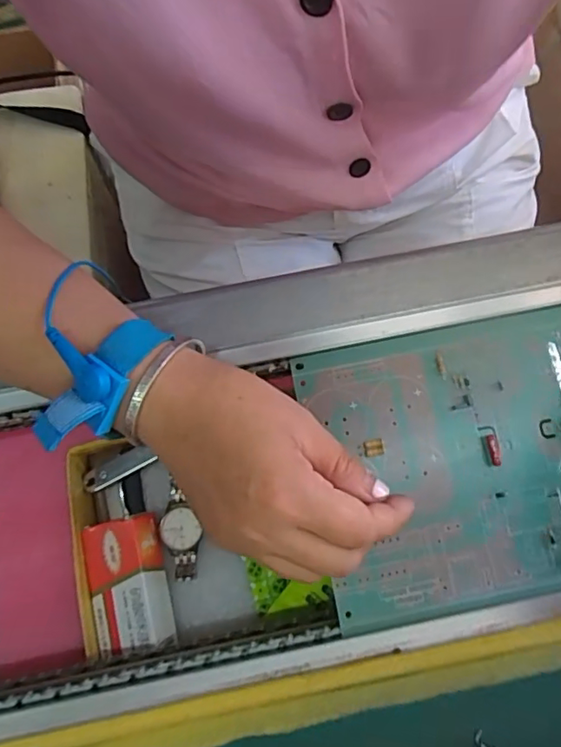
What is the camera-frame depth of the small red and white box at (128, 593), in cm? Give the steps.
Opposite edges: (117, 519), (139, 649)
Physical size across the view ≈ 8.4 cm
Size in pixels = √((139 − 117)² + (649 − 519)²) = 132 px
Focal length ≈ 550 px
Distance from the camera = focal length × physical size ÷ size in pixels = 550 × 8.4 ÷ 132 = 35.0 cm
